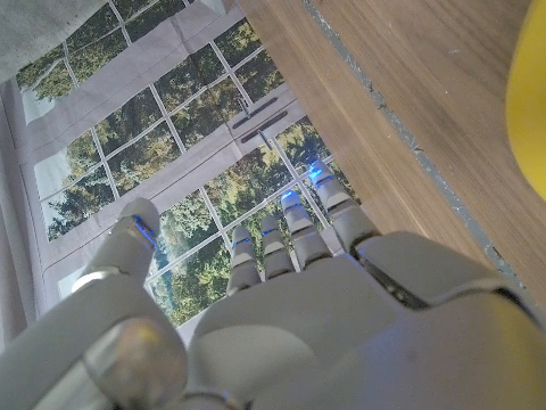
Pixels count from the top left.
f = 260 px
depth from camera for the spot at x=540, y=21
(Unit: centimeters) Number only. 10.2
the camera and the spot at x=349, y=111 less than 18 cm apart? No.
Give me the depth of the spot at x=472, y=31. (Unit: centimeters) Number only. 16.2
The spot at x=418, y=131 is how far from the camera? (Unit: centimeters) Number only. 25.4
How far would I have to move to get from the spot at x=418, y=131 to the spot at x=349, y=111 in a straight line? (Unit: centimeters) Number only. 13.7
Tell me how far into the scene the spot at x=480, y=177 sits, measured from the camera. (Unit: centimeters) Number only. 20.9
